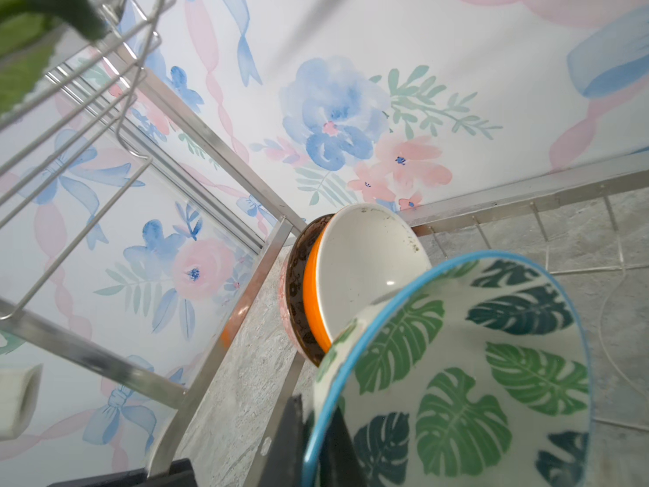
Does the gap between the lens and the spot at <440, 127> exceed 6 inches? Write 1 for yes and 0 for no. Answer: 1
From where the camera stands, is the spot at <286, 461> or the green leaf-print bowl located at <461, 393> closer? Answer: The spot at <286, 461>
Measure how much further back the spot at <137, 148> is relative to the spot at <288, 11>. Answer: About 11.0 inches
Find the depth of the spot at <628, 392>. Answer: About 6.8 inches
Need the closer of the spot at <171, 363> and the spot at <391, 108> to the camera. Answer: The spot at <391, 108>
